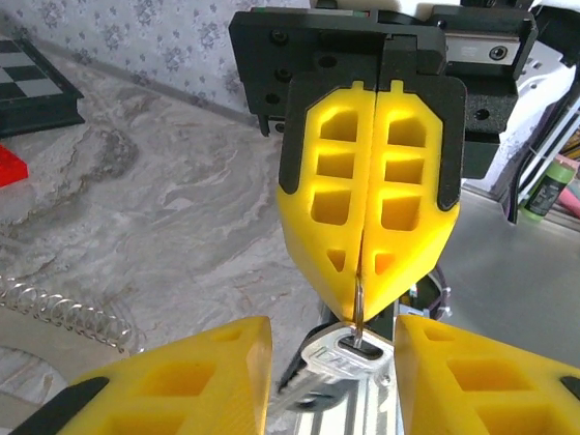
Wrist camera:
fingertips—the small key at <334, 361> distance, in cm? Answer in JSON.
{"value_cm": 2.6}
